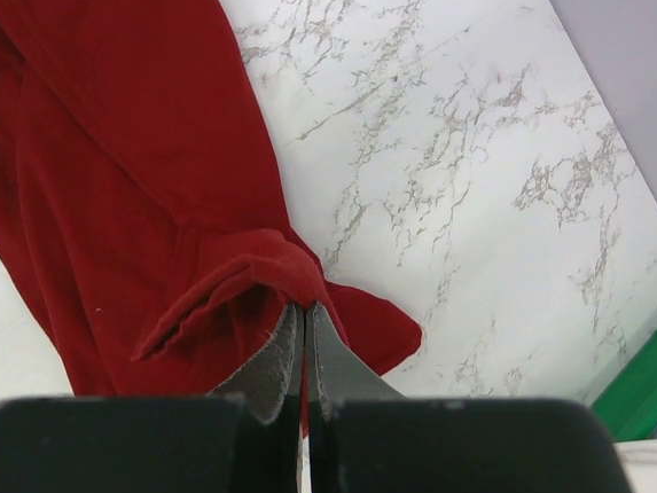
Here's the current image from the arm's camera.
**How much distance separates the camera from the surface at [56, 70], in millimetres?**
276 mm

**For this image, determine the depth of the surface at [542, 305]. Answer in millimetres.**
406 mm

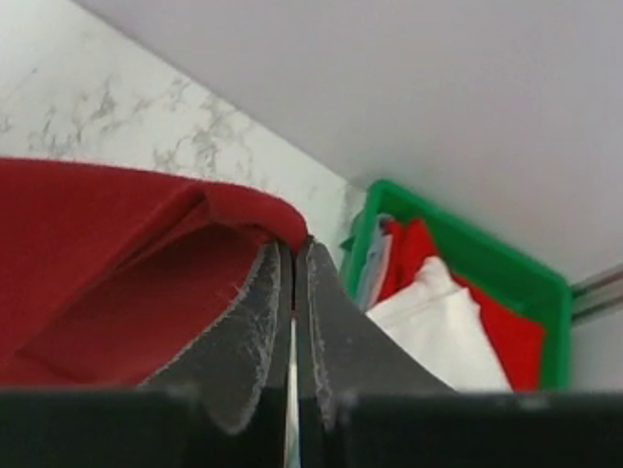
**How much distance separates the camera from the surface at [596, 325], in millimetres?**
737 mm

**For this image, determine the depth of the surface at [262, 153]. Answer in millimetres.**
715 mm

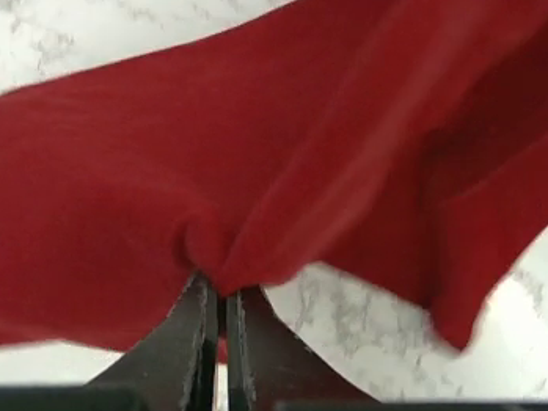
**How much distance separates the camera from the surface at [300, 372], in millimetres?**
84 mm

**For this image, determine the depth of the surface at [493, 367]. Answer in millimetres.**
440 mm

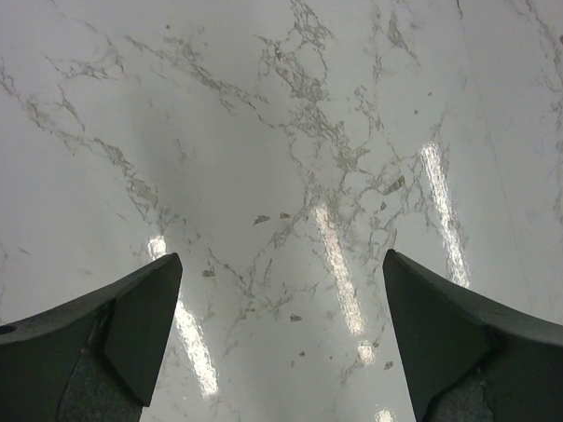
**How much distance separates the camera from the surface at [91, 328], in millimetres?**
81 mm

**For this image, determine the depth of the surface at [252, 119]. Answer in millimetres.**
304 mm

